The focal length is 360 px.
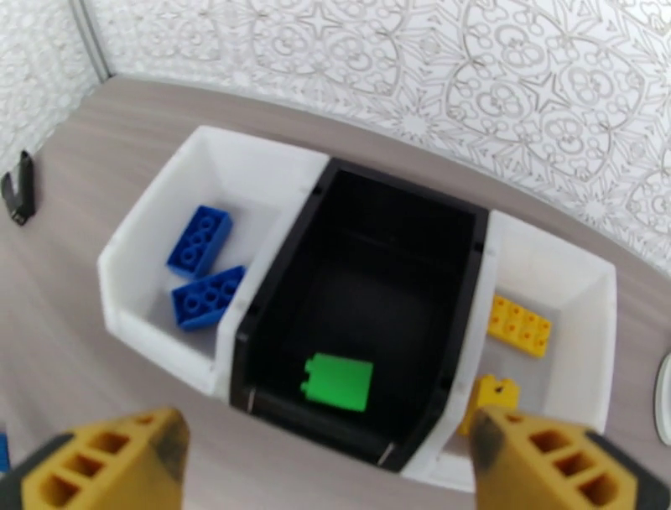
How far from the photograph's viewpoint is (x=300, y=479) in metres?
0.210

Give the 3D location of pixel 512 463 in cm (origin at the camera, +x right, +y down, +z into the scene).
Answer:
(4.4, 5.0, 6.4)

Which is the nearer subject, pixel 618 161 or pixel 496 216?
pixel 496 216

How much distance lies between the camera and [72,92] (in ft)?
1.526

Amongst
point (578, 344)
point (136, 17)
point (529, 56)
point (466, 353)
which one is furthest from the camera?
point (136, 17)

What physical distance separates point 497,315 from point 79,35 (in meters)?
0.779

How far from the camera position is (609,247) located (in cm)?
30.2

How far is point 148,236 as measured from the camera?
243mm

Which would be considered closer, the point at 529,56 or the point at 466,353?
the point at 466,353

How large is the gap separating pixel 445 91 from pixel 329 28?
14.1 centimetres

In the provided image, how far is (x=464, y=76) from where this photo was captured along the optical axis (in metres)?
0.292

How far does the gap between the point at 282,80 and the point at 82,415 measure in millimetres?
439

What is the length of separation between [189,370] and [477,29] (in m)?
0.364

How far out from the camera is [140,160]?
36.2 centimetres

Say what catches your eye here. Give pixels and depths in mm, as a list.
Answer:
- black bin (393, 189): 234 mm

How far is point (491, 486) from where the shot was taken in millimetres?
71

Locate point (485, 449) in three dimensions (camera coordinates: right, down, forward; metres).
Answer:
(0.043, 0.054, 0.079)

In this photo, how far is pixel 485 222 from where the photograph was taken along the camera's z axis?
0.715 ft
